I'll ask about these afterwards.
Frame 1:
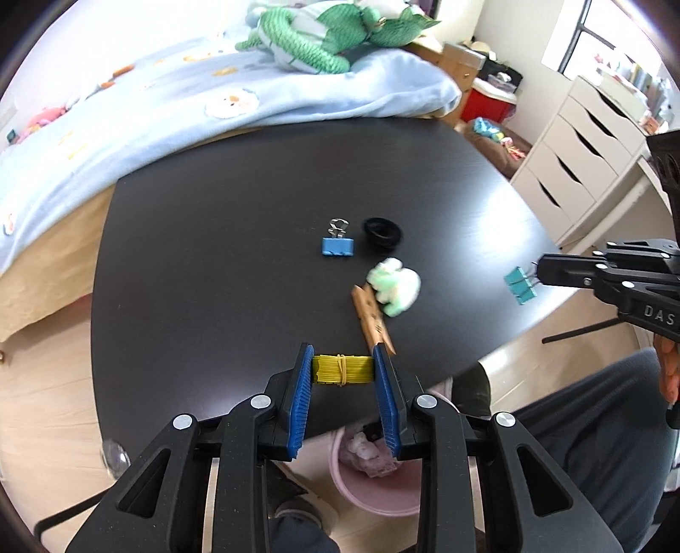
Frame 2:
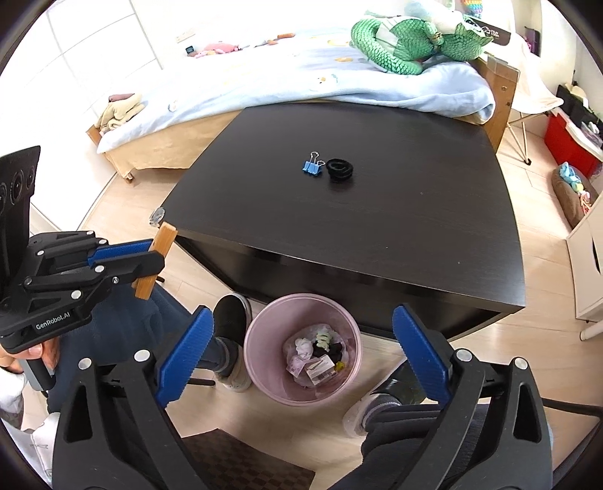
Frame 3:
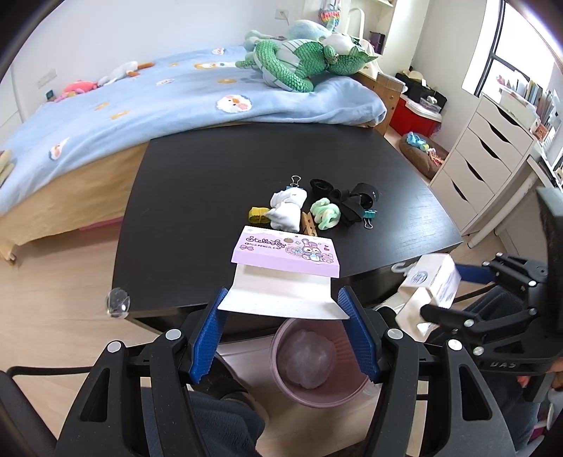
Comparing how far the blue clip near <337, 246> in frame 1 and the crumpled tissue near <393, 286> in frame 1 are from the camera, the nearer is the crumpled tissue.
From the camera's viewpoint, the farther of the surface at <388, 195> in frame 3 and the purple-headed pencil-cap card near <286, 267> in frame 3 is the surface at <388, 195> in frame 3.
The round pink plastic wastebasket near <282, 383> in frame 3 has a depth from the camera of thirty-two centimetres.
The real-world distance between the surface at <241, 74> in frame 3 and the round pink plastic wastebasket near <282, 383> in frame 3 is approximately ninety-nine centimetres.
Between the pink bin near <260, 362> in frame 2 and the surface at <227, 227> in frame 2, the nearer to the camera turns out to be the surface at <227, 227> in frame 2.
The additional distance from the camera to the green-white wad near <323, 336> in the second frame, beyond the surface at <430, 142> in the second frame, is twenty centimetres.
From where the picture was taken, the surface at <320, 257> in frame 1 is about twenty-three centimetres away.
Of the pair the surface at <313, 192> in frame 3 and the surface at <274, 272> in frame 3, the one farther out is the surface at <313, 192> in frame 3.
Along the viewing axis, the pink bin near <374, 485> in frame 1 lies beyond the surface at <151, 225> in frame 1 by sixteen centimetres.
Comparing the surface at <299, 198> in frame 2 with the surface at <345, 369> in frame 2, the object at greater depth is the surface at <345, 369> in frame 2.
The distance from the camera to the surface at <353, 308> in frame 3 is nine centimetres.
